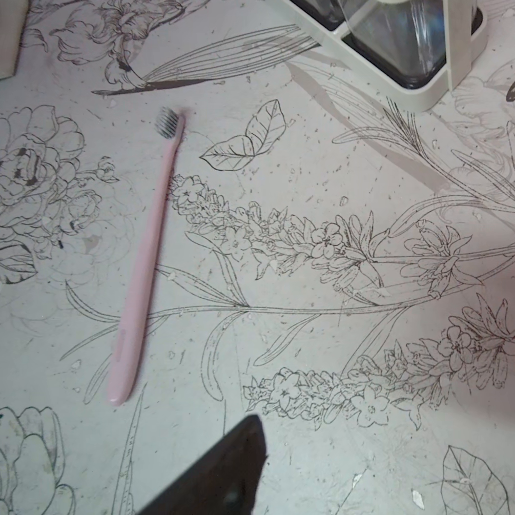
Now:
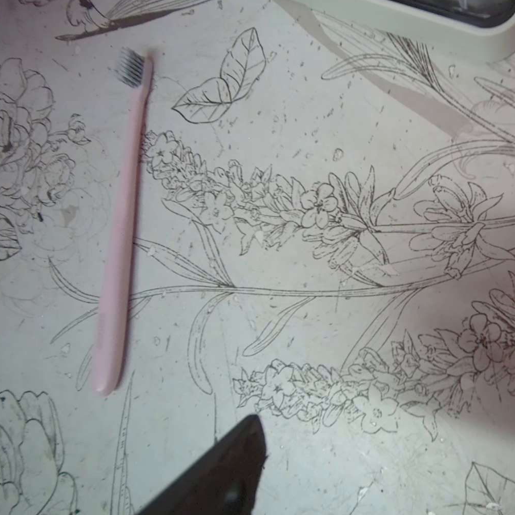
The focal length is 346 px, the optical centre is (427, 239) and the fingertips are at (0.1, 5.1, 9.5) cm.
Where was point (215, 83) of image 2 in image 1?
[240, 140]
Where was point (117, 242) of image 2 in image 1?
[141, 267]
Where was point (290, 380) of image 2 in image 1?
[296, 385]
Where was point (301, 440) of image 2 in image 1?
[303, 437]
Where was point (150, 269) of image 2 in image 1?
[169, 292]
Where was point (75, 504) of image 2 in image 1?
out of view
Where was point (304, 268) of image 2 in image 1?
[312, 291]
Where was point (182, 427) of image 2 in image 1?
[191, 432]
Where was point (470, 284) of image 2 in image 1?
[447, 303]
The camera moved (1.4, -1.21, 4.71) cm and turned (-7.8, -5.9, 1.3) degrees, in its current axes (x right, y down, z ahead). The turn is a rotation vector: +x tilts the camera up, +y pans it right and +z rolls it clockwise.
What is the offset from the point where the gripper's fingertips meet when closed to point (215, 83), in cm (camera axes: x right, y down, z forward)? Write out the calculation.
Same point in image 1: (240, 140)
Lens distortion: small
Without the rotation = (240, 140) rotated by (7.8, 5.9, -1.3) degrees = (274, 97)
Disparity in x = 274 - 215 = 59 px
Pixels from centre = 274 - 427 = -153 px
Depth = (focal length * move right - pixels from centre * move ahead) / disparity = (346 * 1.4 - (-153) * 4.71) / 59 = (484.4 - (-720.63)) / 59 = 1205.03 / 59 = 20.4 cm
Right of the camera ≈ -12.6 cm
Down from the camera ≈ -8.5 cm
Offset = (right, down, depth) - fingertips = (-12.6, -8.5, 20.4) - (0.1, 5.1, 9.5) = (-12.7, -13.6, 10.9) cm
If I closed now, would that point be between the fingertips? no
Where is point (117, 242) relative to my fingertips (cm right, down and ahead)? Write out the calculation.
Same point in image 1: (141, 267)
Lens distortion: small
Without the rotation = (141, 267) rotated by (7.8, 5.9, -1.3) degrees = (197, 225)
Disparity in x = 197 - 117 = 80 px
Pixels from centre = 197 - 427 = -230 px
Depth = (focal length * move right - pixels from centre * move ahead) / disparity = (346 * 1.4 - (-230) * 4.71) / 80 = (484.4 - (-1083.3)) / 80 = 1567.7 / 80 = 19.6 cm
Right of the camera = (x - centre x) * depth / focal length = (117 - 427) * 19.6 / 346 = -17.6 cm
Down from the camera = (y - centre y) * depth / focal length = (242 - 239) * 19.6 / 346 = 0.2 cm
Offset = (right, down, depth) - fingertips = (-17.6, 0.2, 19.6) - (0.1, 5.1, 9.5) = (-17.7, -4.9, 10.1) cm
If I closed now, would that point be between the fingertips? no
